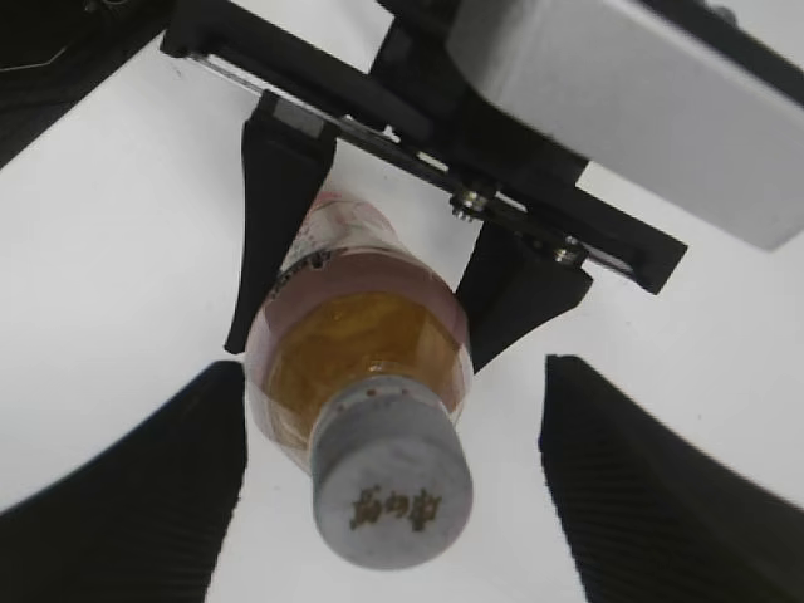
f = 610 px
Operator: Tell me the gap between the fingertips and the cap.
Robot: ~2.2 cm
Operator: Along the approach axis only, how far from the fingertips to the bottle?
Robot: ~0.9 cm
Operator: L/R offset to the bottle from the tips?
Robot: 0.8 cm to the left
